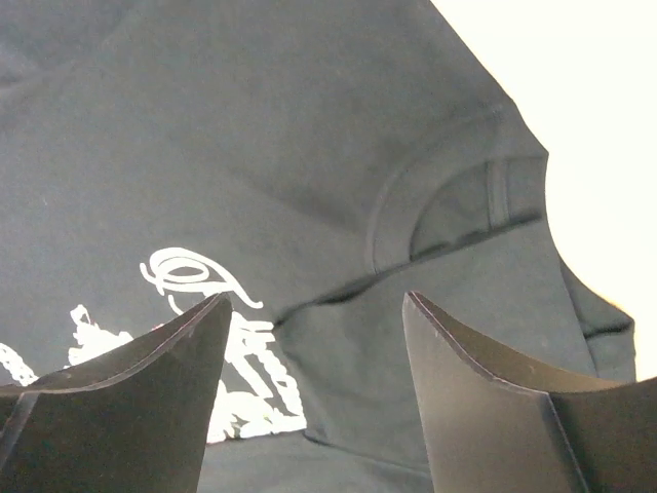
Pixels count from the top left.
Q1. Is the distance from the camera to point (163, 403) greater than the distance to the white script at pixel (195, 282)?
A1. No.

Q2. How far into the scene is point (371, 461), counting from the camera?
A2. I'd say 13.6 inches.

Q3. Tell me which of point (396, 430) and point (147, 140) is more distant from the lens.
A3. Point (396, 430), by depth.

Q4. What's the depth of the collar at pixel (411, 180) in this frame?
A4. Looks like 9.3 inches.

Q5. Depth reading at point (532, 388)?
A5. The camera is 2.4 inches from point (532, 388).

Q6. Point (228, 120) closer than 4 inches to the lens?
A6. No.

Q7. Distance of point (561, 93) from the lens?
A7. It's 8.1 inches away.

